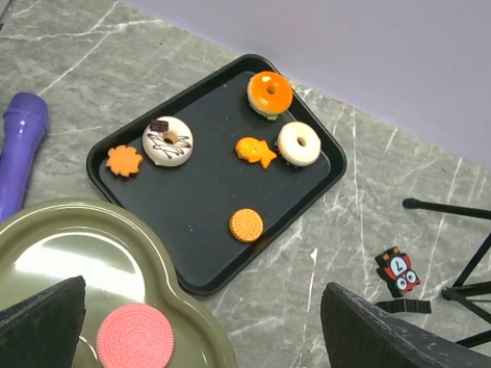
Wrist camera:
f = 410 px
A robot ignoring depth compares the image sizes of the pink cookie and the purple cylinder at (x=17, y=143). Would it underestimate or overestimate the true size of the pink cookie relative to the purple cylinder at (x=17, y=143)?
overestimate
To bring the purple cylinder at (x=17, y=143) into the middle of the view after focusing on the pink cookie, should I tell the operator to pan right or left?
left
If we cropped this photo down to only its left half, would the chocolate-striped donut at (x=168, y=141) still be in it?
yes
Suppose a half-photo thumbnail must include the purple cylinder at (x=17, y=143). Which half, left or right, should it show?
left
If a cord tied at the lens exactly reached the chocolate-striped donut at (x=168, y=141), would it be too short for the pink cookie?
no
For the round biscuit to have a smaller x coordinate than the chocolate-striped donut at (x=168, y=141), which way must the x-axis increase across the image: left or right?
left
